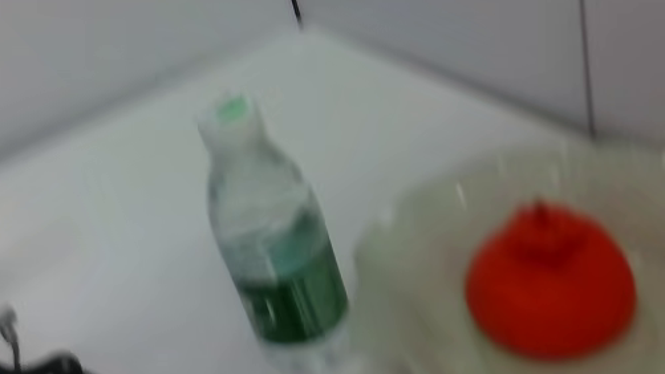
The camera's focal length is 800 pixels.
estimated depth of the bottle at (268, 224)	41.5 centimetres.
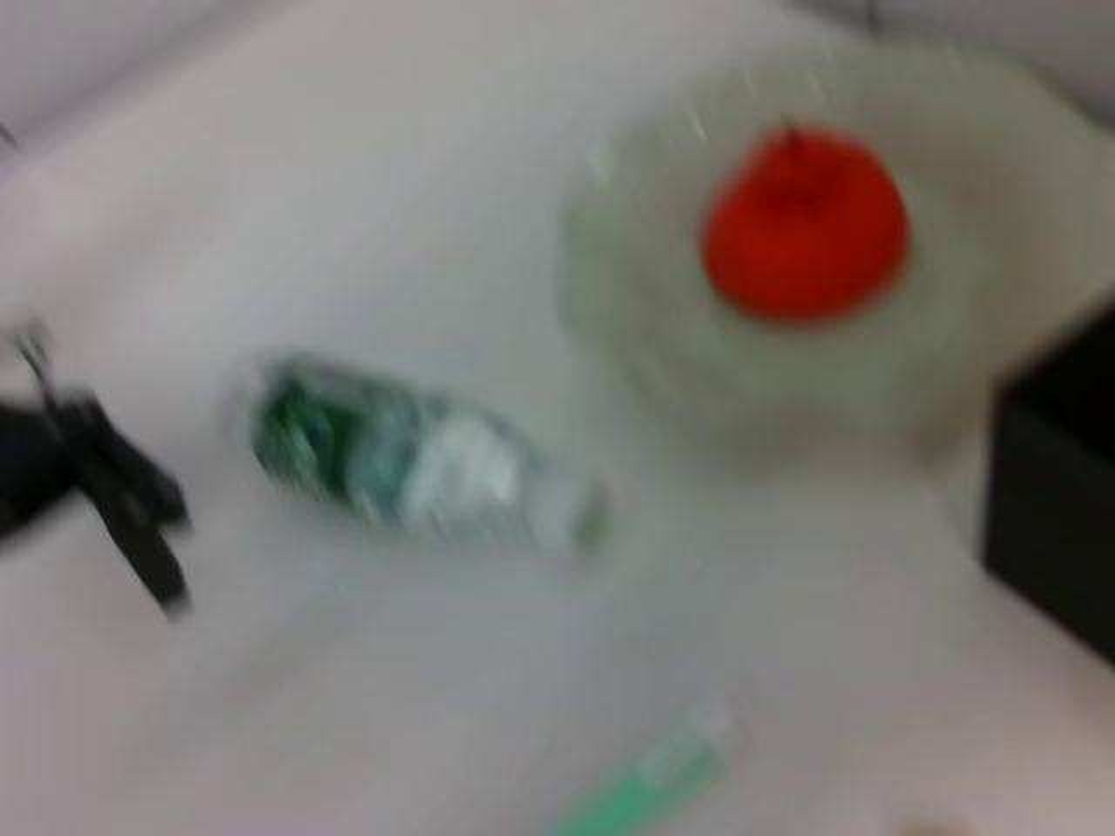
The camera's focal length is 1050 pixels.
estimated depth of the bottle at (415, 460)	42.0 centimetres.
